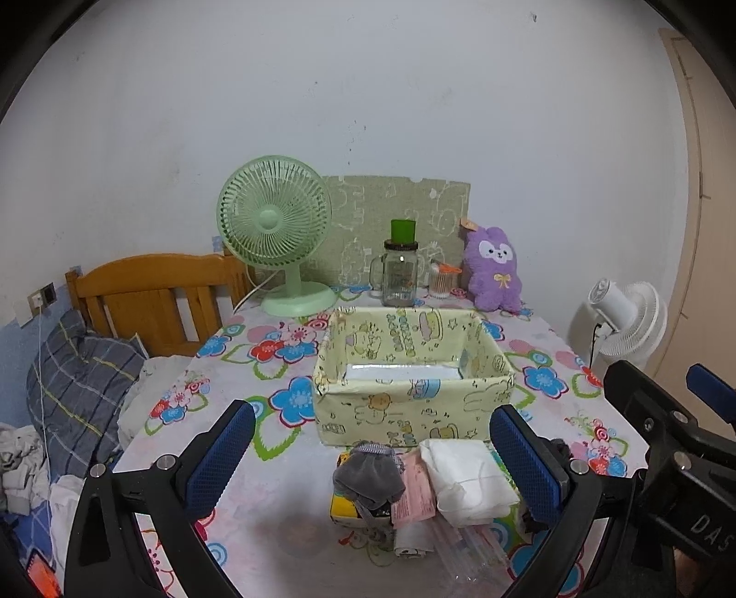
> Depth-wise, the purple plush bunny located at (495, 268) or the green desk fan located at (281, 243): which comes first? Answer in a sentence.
The green desk fan is the nearer one.
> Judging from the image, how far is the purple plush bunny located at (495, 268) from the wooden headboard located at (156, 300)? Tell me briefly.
Looks like 38.4 inches.
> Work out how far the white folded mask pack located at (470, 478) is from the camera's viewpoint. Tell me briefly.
Approximately 7.4 inches.
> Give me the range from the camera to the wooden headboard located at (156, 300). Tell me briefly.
About 28.0 inches.
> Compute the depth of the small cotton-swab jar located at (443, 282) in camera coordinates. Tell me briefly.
Maybe 25.4 inches.
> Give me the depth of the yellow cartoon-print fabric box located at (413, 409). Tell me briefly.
About 10.0 inches.
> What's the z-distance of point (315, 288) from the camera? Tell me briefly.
About 25.6 inches from the camera.
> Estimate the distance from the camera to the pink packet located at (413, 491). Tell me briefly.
Roughly 8.1 inches from the viewpoint.
